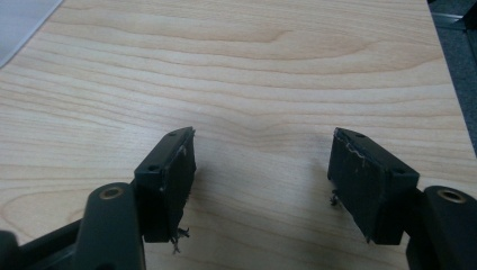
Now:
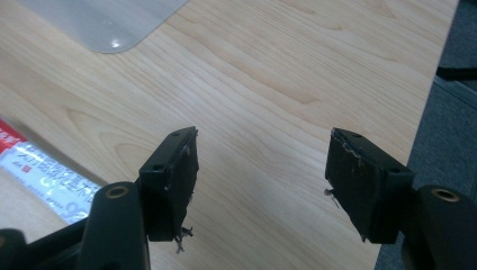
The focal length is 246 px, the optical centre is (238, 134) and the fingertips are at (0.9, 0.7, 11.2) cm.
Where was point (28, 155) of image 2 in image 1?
out of view
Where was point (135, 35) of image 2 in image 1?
[7, 48]
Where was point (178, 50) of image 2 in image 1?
[74, 44]
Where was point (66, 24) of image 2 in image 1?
out of view
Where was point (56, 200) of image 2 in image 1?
out of view
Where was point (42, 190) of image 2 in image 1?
out of view
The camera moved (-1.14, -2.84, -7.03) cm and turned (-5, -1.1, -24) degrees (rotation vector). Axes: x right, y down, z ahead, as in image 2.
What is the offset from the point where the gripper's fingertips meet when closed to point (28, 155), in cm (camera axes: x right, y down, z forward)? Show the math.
Same point in image 1: out of view, so can't triangulate
Depth by eye ≈ 14.5 cm
Right of the camera = (x - centre x) × depth / focal length = (28 - 238) × 14.5 / 246 = -12.4 cm
Down from the camera = (y - centre y) × depth / focal length = (155 - 134) × 14.5 / 246 = 1.2 cm
From the fingertips = (right, down, depth) - fingertips = (-12.4, 1.2, 14.5) - (0.9, 0.7, 11.2) = (-13.3, 0.5, 3.3) cm
Between the fingers? no
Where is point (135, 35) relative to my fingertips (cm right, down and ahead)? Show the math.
Same point in image 1: (7, 48)
Lens distortion: small
With the camera's turn undone = (7, 48) rotated by (5, 1.1, 24) degrees = (65, -65)
Disparity in y = -65 - 35 = -100 px
Pixels from centre = -65 - 134 = -199 px
Depth = (focal length × move down - pixels from centre × move ahead) / disparity = (246 × (-2.84) - (-199) × (-7.03)) / (-100) = (-698.64 - 1398.97) / (-100) = -2097.61 / (-100) = 21.0 cm
Right of the camera = (x - centre x) × depth / focal length = (135 - 238) × 21.0 / 246 = -8.8 cm
Down from the camera = (y - centre y) × depth / focal length = (35 - 134) × 21.0 / 246 = -8.5 cm
From the fingertips = (right, down, depth) - fingertips = (-8.8, -8.5, 21.0) - (0.9, 0.7, 11.2) = (-9.7, -9.2, 9.8) cm
Between the fingers? no
